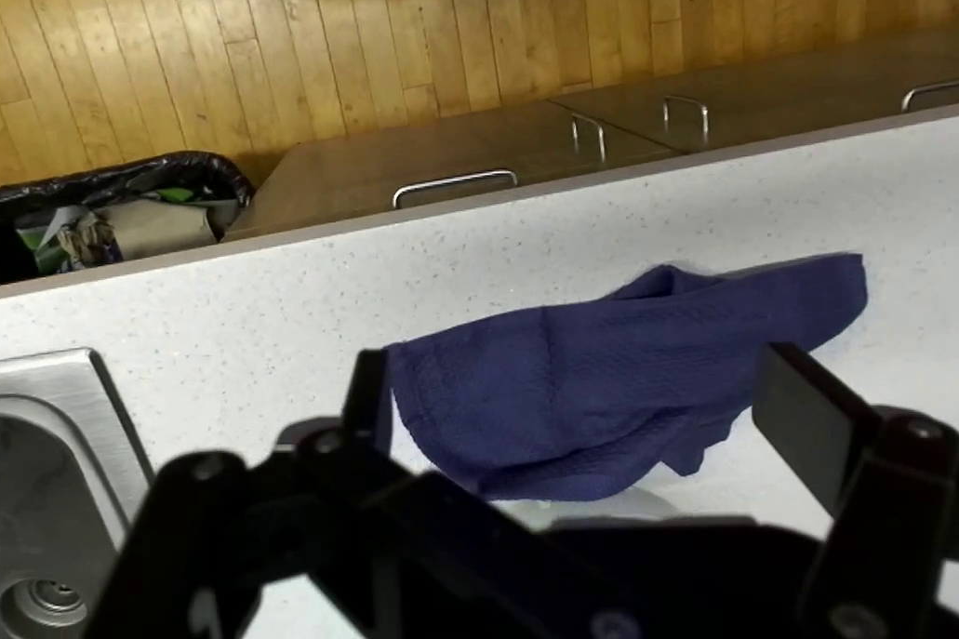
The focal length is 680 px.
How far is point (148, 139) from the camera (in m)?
1.260
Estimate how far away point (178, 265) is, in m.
0.440
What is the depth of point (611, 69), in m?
1.259
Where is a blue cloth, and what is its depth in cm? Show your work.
Pixel: (590, 378)
Endpoints: (417, 446), (859, 315)
Span in pixels = √((859 − 417)² + (446 − 315)²) = 461 px
Actual span ≈ 31.9 cm
Depth = focal length × actual span ÷ span in pixels = 680 × 31.9 ÷ 461 = 47.1 cm
